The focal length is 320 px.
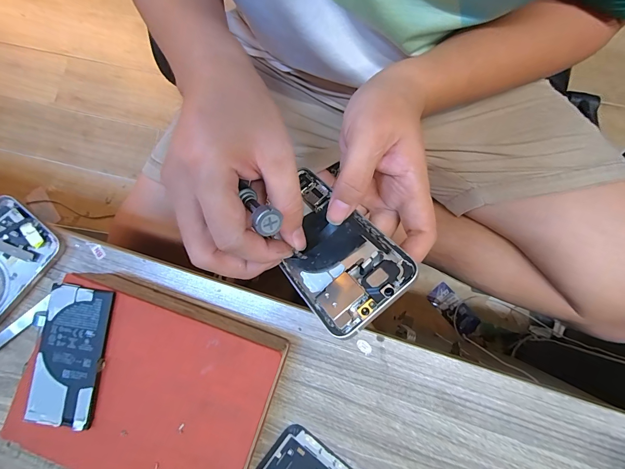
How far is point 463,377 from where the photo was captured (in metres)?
0.231

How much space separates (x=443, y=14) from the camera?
27.2 centimetres

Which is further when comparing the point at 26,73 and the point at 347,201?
the point at 26,73

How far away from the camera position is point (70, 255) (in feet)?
0.857

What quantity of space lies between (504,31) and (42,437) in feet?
1.519

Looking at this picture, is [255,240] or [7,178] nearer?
[255,240]

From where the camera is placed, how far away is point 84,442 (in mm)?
206

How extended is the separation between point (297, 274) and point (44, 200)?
124.0 cm

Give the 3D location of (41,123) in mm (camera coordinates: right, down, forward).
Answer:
(-963, -395, 1133)

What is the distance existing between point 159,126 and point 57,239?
0.978m

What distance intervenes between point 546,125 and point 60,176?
135.0 centimetres

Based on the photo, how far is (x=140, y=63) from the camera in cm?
110.9

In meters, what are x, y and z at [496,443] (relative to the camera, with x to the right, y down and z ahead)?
(0.129, 0.147, 0.224)

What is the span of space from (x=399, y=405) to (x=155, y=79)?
1.253 m

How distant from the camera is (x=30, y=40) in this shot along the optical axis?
1093 millimetres

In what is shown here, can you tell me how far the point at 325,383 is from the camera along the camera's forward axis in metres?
0.238

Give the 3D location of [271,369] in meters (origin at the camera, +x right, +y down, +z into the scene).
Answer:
(-0.026, 0.087, 0.205)

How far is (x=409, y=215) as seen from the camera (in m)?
0.224

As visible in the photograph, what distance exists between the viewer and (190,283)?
0.254 metres

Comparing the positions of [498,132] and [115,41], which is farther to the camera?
[115,41]

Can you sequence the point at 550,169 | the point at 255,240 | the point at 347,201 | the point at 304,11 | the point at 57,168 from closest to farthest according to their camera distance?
the point at 255,240 → the point at 347,201 → the point at 304,11 → the point at 550,169 → the point at 57,168

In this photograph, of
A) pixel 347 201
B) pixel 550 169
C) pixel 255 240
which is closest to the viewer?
pixel 255 240

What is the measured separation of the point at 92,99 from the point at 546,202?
4.299 feet
